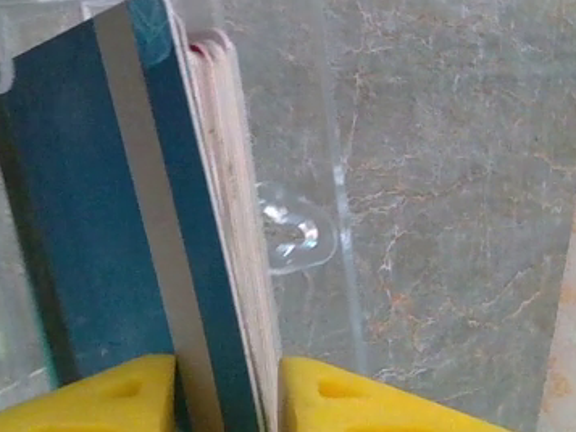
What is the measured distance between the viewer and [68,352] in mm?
107

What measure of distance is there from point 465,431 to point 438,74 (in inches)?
10.88

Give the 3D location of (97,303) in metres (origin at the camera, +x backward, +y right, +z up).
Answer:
(-0.097, -0.029, -0.014)

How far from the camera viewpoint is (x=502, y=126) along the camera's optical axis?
15.18 inches

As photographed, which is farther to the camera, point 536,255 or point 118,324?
point 536,255

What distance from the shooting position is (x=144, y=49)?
76 millimetres

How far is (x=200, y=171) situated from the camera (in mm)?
77

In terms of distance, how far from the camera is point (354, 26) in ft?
0.89

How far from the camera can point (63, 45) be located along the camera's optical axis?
84 mm

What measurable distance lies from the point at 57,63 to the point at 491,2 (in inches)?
12.91

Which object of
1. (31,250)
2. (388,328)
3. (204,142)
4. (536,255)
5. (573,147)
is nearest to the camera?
(204,142)

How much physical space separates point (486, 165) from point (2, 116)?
32.1 centimetres

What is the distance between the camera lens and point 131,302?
0.301 ft

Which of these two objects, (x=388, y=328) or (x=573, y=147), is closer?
(x=388, y=328)

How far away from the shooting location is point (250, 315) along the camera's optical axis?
85 mm

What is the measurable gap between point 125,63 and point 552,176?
16.69 inches

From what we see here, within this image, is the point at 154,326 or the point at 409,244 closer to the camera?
the point at 154,326

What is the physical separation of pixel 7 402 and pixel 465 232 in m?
0.26

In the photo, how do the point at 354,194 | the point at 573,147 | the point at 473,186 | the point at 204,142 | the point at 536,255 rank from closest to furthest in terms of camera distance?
the point at 204,142, the point at 354,194, the point at 473,186, the point at 536,255, the point at 573,147

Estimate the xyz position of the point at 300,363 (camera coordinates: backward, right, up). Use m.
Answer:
(-0.090, 0.002, -0.020)

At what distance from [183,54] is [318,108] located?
188 mm

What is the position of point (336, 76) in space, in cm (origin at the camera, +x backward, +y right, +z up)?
(-26.4, 2.0, 5.9)

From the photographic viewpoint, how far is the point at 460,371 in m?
0.38
